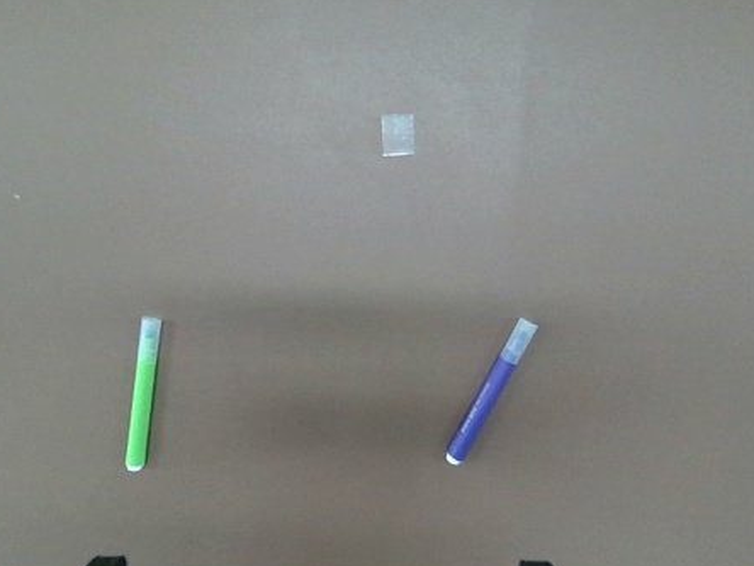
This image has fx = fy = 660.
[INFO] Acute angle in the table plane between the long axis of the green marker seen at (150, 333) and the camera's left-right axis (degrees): 79
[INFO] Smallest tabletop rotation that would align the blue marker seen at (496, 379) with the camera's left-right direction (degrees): 64
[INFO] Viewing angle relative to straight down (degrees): 10
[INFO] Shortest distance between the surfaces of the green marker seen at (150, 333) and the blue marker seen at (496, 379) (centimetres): 25.3
